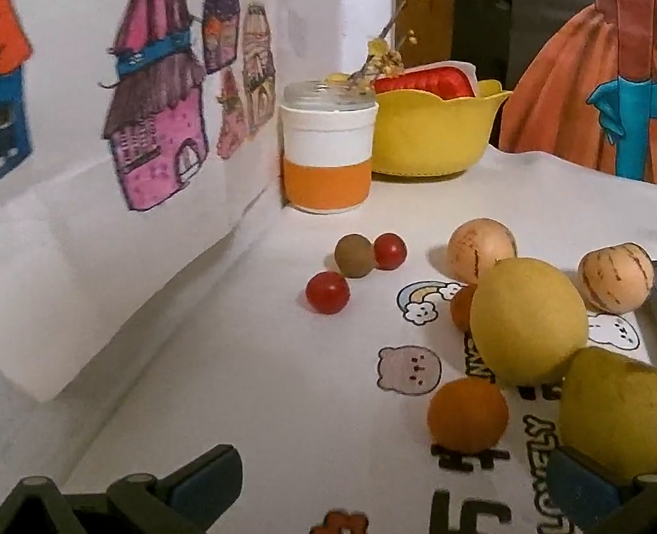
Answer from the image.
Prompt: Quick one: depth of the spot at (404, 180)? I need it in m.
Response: About 0.499 m

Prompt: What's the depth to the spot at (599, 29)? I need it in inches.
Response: About 27.1 in

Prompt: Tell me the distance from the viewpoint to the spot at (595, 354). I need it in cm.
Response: About 16.7 cm

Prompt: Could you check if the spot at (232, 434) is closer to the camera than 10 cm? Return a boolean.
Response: False

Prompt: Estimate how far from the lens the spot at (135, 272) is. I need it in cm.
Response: About 21.3 cm

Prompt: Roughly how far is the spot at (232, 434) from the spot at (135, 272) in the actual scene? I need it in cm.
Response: About 8.7 cm

